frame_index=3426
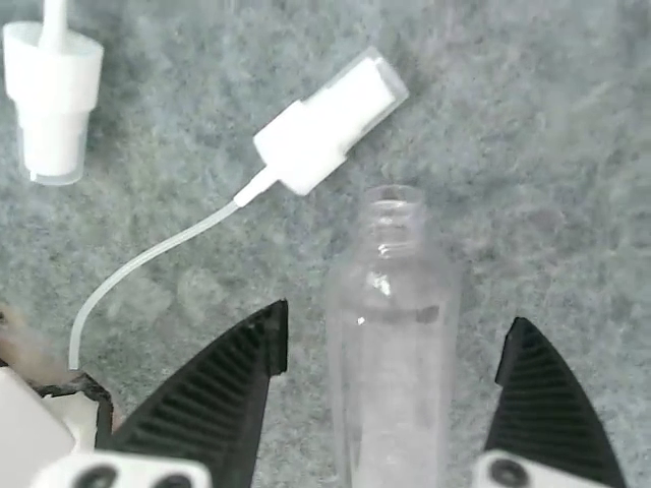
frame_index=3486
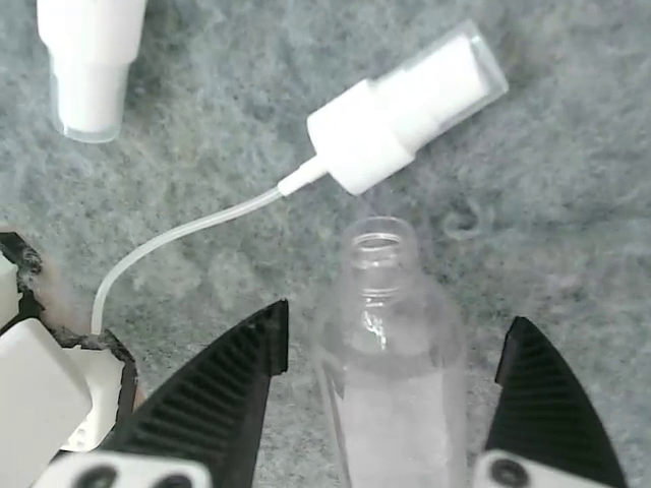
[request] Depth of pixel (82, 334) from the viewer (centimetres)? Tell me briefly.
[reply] Its depth is about 18.3 cm.
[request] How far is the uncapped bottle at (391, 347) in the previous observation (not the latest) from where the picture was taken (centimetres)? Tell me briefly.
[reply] Estimated at 17.1 cm.
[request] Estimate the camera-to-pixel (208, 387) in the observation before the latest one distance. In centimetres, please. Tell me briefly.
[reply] 9.7 cm.
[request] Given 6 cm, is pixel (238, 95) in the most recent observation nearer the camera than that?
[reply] No.
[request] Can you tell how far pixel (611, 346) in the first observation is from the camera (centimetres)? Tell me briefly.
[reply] Maybe 17.5 cm.
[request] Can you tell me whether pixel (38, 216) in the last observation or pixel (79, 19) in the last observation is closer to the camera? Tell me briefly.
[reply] Pixel (79, 19) in the last observation, I think.
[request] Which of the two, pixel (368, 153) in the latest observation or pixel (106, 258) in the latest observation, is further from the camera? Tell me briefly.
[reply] I think pixel (106, 258) in the latest observation.
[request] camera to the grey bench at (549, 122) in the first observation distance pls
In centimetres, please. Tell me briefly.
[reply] Its depth is about 14.5 cm.
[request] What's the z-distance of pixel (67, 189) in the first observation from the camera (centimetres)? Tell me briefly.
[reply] I'd say 15.6 cm.
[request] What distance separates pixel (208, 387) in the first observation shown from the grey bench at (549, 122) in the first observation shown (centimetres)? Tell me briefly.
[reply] I get 12.6 cm.
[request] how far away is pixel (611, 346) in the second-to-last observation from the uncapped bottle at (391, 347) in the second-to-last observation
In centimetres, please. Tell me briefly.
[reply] That's roughly 8.5 cm.
